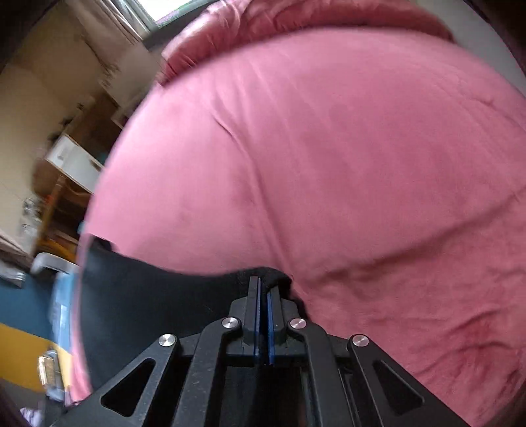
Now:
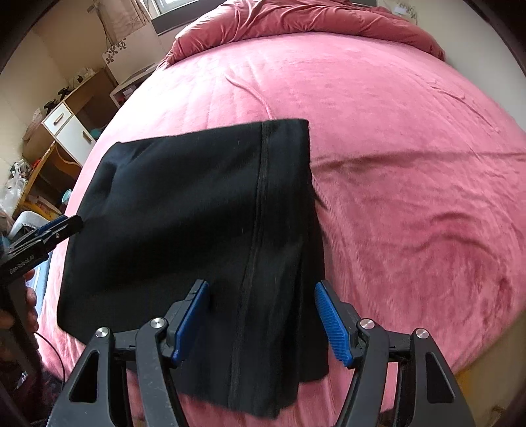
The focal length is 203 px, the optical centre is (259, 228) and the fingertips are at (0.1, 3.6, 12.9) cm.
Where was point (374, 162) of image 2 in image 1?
[392, 263]
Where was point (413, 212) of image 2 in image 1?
[427, 329]
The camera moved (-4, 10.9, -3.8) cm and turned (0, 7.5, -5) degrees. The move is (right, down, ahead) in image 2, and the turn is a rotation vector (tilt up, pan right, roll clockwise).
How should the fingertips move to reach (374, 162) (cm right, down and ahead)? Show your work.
Match in image 1: (392, 263)
Lens distortion: too large to triangulate
Estimated depth ≈ 18.9 cm
Right of the camera ≈ 12.7 cm
Down from the camera ≈ -7.3 cm
Offset = (right, down, depth) − fingertips = (12.7, -7.3, 18.9) − (0.1, 3.6, 12.9) = (12.6, -10.9, 6.0) cm
Between the fingers? no
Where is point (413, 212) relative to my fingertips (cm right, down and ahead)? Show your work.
Match in image 1: (427, 329)
Lens distortion: too large to triangulate
Estimated depth ≈ 15.8 cm
Right of the camera ≈ 15.2 cm
Down from the camera ≈ -1.7 cm
Offset = (right, down, depth) − fingertips = (15.2, -1.7, 15.8) − (0.1, 3.6, 12.9) = (15.1, -5.3, 2.9) cm
Between the fingers? no
